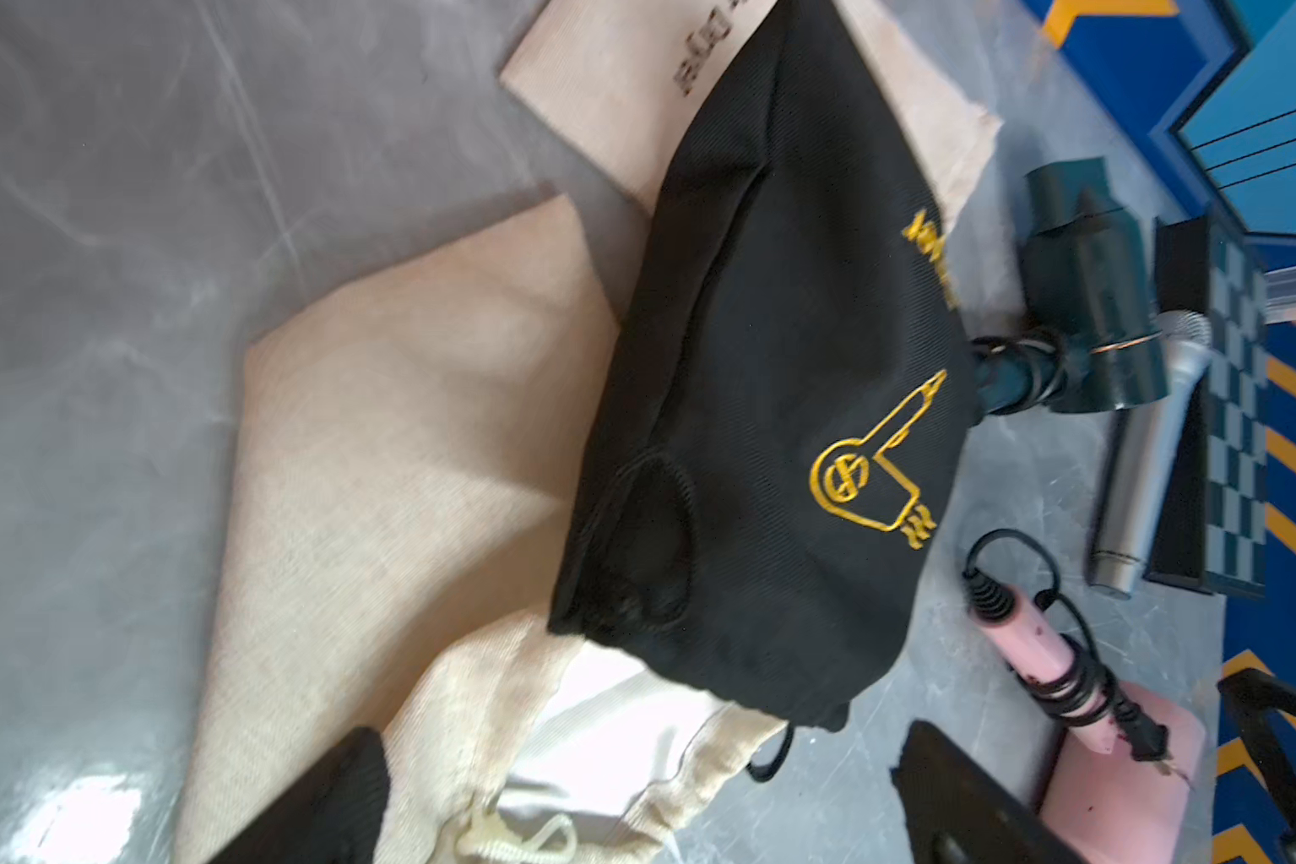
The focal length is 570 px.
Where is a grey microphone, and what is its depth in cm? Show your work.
Position in the image: (1145, 458)
Edge pixels: (1107, 593), (1192, 311)
Size in the image = √((1192 - 1107)² + (593 - 311)²) = 295 px
Actual size ≈ 23.4 cm
Depth = focal length × actual size / size in the image = 570 × 23.4 / 295 = 45.2 cm
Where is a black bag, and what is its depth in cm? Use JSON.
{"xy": [784, 415], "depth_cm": 20.4}
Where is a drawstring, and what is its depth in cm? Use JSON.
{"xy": [486, 841], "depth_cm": 18.5}
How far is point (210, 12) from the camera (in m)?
0.18
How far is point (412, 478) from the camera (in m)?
0.19
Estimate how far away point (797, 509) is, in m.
0.21
